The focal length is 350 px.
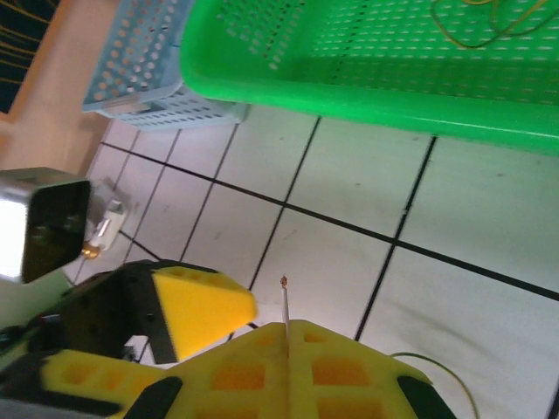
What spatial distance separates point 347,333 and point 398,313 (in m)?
0.037

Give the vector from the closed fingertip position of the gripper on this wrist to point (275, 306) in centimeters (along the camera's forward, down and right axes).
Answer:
(17.4, 3.8, -0.5)

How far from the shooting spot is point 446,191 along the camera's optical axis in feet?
0.705

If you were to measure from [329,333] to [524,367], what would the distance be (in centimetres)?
14.9

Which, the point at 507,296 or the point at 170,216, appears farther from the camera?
the point at 170,216

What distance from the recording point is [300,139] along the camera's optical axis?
0.300m

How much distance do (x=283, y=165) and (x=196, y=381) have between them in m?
0.251

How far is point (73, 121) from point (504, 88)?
61.9 centimetres

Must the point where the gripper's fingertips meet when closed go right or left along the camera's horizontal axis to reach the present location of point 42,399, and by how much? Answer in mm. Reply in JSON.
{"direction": "left", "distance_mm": 74}

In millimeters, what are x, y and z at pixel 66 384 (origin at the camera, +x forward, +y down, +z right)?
(112, 56, -70)

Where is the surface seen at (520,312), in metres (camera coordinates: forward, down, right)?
(0.176, 0.052, 0.125)

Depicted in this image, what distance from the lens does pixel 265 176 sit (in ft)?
1.024

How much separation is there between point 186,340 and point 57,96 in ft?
1.771

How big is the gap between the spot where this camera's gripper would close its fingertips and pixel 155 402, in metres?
0.043

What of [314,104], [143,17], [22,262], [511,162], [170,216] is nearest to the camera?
[22,262]

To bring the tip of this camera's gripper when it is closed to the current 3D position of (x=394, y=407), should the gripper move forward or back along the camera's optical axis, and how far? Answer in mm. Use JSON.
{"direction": "back", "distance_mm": 38}

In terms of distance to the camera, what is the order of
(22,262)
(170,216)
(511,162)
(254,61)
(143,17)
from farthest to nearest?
(143,17) > (170,216) > (254,61) > (511,162) > (22,262)

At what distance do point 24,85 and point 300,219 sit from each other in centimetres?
51.8

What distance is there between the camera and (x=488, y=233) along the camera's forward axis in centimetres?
19.5

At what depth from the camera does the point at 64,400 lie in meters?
0.105

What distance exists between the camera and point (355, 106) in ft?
0.503

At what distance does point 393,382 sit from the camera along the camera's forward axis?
0.061m

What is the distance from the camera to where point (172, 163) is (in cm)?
40.9

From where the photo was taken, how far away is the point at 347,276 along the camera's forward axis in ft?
0.784

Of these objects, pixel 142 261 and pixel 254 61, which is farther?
pixel 254 61

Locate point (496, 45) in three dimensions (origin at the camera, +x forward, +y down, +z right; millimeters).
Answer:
(217, -106, 138)

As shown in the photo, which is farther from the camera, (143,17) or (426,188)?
(143,17)
